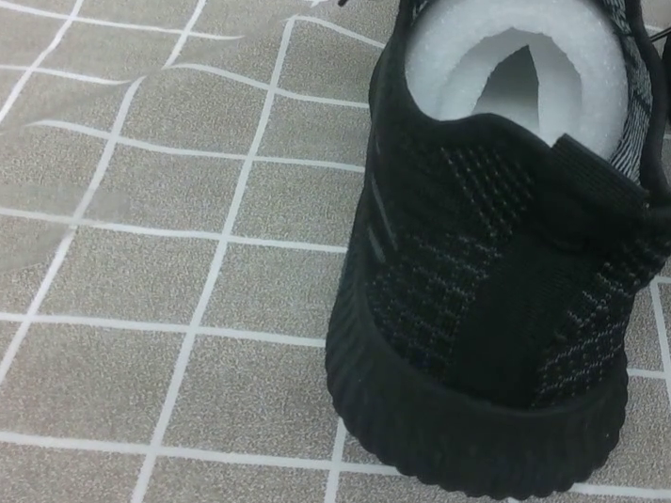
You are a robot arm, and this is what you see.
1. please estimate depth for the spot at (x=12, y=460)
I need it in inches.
9.3 in
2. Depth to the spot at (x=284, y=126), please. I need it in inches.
12.8 in
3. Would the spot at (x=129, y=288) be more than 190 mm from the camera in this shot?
yes
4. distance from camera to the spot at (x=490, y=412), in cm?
20.2 cm
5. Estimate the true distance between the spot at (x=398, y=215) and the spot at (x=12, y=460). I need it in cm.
12.1 cm
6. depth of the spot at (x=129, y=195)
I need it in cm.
30.1 cm
